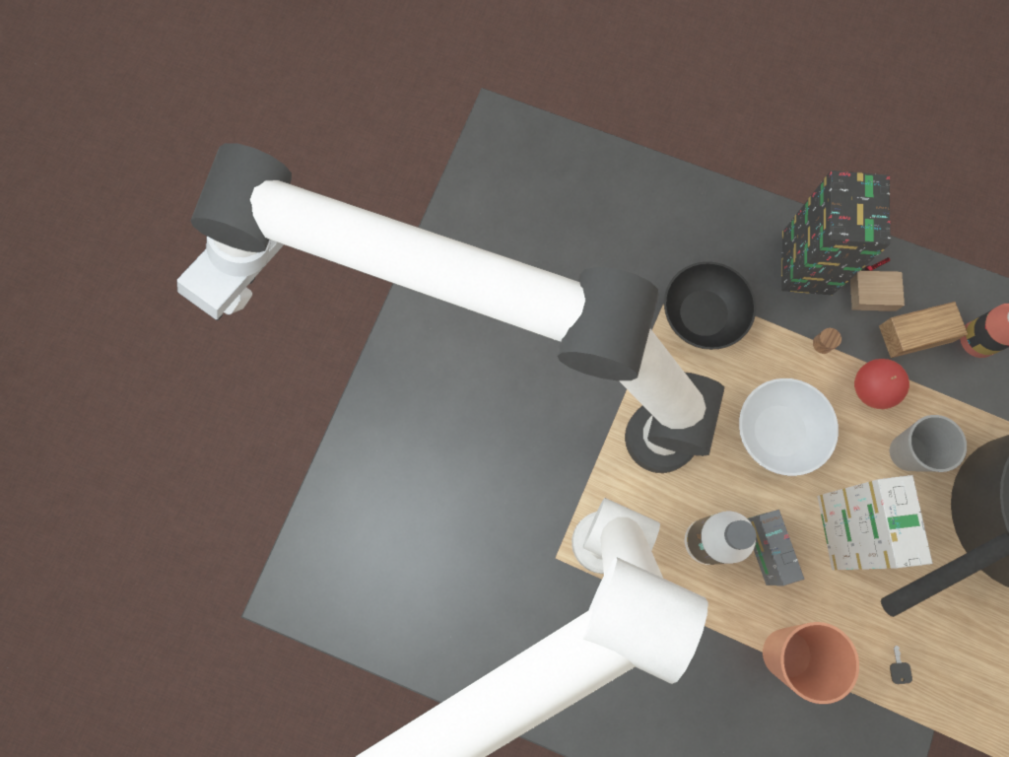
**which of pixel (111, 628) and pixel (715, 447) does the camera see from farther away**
pixel (111, 628)

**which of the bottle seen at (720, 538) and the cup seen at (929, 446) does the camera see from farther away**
the cup

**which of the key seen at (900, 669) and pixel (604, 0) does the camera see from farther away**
pixel (604, 0)

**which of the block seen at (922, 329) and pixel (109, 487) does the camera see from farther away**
pixel (109, 487)

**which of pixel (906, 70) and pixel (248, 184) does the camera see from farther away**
pixel (906, 70)

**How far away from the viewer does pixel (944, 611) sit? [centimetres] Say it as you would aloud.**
one hundred four centimetres

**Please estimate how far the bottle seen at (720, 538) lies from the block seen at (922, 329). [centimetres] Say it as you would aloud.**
forty centimetres

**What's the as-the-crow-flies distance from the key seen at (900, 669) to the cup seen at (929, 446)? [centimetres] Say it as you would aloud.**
twenty-seven centimetres

